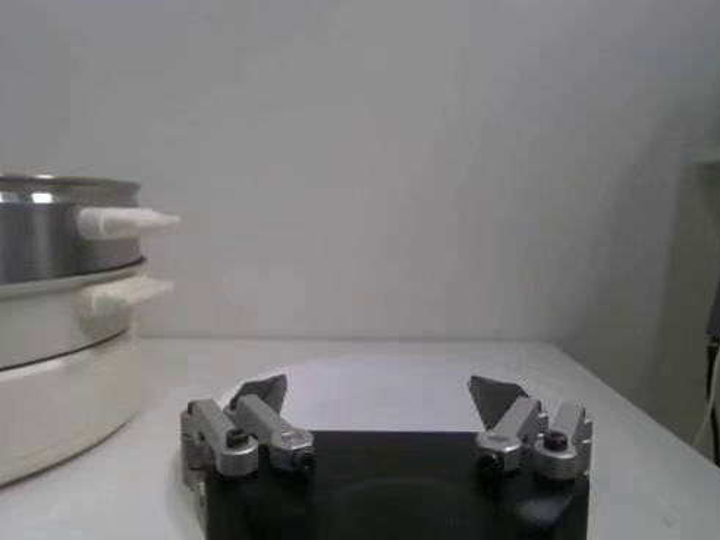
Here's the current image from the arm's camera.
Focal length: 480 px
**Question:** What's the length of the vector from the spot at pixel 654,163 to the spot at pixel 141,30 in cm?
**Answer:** Between the spot at pixel 654,163 and the spot at pixel 141,30, the distance is 76.3cm.

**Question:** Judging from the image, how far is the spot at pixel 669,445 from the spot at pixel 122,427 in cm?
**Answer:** Between the spot at pixel 669,445 and the spot at pixel 122,427, the distance is 48.7cm.

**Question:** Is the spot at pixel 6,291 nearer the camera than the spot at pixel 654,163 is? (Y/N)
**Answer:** Y

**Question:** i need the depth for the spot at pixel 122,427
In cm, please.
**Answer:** The range from the camera to the spot at pixel 122,427 is 43.8cm.

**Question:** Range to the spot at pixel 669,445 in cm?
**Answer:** The camera sees the spot at pixel 669,445 at a depth of 41.1cm.

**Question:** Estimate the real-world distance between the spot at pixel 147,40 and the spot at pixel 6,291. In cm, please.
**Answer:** The segment joining the spot at pixel 147,40 and the spot at pixel 6,291 has a length of 49.4cm.

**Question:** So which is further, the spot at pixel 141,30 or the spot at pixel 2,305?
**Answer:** Between the spot at pixel 141,30 and the spot at pixel 2,305, the more distant from the lens is the spot at pixel 141,30.

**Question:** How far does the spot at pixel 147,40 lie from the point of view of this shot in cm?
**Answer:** The camera sees the spot at pixel 147,40 at a depth of 67.1cm.

